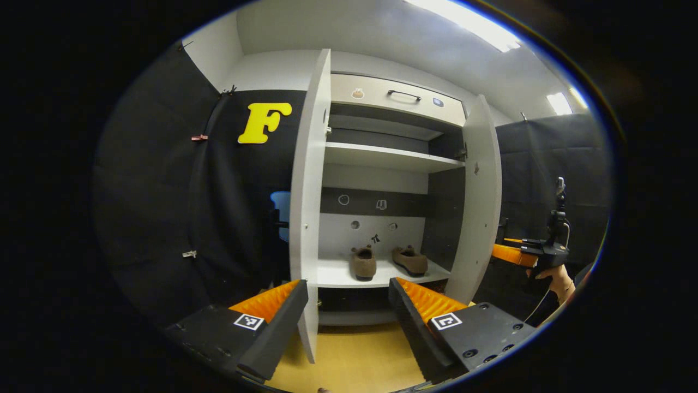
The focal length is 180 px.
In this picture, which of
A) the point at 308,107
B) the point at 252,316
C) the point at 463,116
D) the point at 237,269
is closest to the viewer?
the point at 252,316

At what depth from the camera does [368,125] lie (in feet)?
2.12

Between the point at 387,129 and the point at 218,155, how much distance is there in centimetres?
90.9

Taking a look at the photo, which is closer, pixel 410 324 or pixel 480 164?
pixel 410 324

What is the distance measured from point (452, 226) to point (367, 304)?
476 millimetres

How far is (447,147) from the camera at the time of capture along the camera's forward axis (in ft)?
1.92

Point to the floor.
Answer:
[354, 355]

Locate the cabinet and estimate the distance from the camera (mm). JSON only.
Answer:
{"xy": [382, 158], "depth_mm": 563}

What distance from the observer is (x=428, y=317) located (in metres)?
0.07

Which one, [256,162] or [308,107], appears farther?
[256,162]

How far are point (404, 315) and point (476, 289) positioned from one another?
478 mm

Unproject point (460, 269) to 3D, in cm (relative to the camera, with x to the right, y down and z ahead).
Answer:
(37.1, 26.2, 44.7)

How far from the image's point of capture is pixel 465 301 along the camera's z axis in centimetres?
36.8

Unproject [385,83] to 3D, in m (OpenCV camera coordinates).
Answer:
(0.130, -0.458, 0.469)

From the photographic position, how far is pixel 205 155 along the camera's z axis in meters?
0.72

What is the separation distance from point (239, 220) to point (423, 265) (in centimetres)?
90.0

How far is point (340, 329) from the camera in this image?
0.53 meters

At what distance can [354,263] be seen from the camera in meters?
0.54

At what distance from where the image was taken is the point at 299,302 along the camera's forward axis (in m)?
0.11
